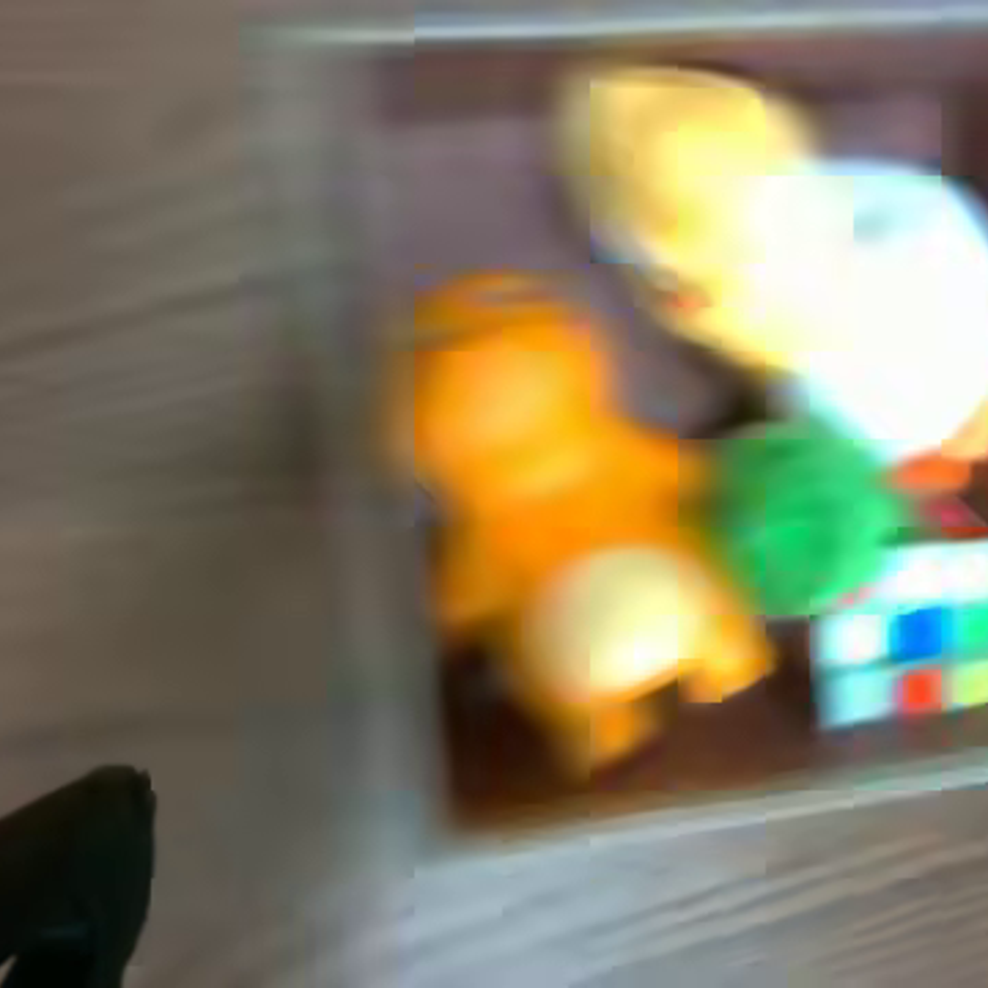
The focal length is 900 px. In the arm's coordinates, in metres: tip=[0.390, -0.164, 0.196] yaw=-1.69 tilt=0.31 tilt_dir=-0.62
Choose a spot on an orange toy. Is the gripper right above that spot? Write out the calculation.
Orange toy: pixel (580, 580)
Where the gripper would land: (507, 515)
Offset right in the image ≈ 0.019 m
Offset up in the image ≈ -0.017 m
Image right, in the arm's axes = (cos(yaw), sin(yaw)) = (cos(-1.69), sin(-1.69)) = (-0.119, -0.993)
Image up, in the arm's axes = (-sin(yaw), cos(yaw)) = (0.993, -0.119)
Move = offset right × image right + offset up × image up = 0.019 × (-0.119, -0.993) + (-0.017) × (0.993, -0.119) = (-0.019, -0.017) m
New position = tip + move = (0.390, -0.164) + (-0.019, -0.017) = (0.371, -0.181) m
Distance to move = √((-0.019)² + (-0.017)²) = 0.025 m
Lined up (within 0.02 m)? 0.025 ≥ 0.02, so no
